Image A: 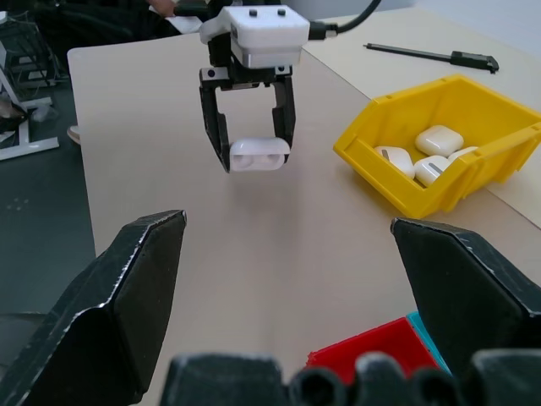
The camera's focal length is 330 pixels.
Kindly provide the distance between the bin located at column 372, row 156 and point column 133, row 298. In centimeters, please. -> A straight line from the bin located at column 372, row 156 to point column 133, row 298 would be 28.2 cm long.
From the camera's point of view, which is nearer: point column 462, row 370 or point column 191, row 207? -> Of point column 462, row 370 and point column 191, row 207, the lower depth value goes to point column 462, row 370.
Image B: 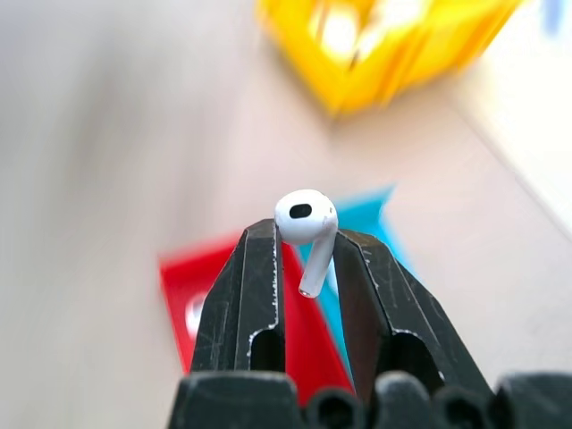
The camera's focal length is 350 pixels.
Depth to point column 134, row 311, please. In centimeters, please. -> From the viewpoint of this photo, point column 134, row 311 is 17.3 cm away.
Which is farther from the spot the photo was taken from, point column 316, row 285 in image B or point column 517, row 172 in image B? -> Of the two, point column 316, row 285 in image B and point column 517, row 172 in image B, the farther is point column 517, row 172 in image B.
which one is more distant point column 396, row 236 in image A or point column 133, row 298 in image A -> When point column 396, row 236 in image A and point column 133, row 298 in image A are compared by camera distance, the farther is point column 396, row 236 in image A.
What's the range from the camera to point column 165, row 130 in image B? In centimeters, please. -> From where the picture was taken, point column 165, row 130 in image B is about 22.7 cm away.
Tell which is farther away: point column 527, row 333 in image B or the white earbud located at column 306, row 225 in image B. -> Of the two, point column 527, row 333 in image B and the white earbud located at column 306, row 225 in image B, the farther is point column 527, row 333 in image B.
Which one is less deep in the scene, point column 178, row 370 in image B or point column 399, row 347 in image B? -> Between point column 178, row 370 in image B and point column 399, row 347 in image B, the lens is nearest to point column 399, row 347 in image B.
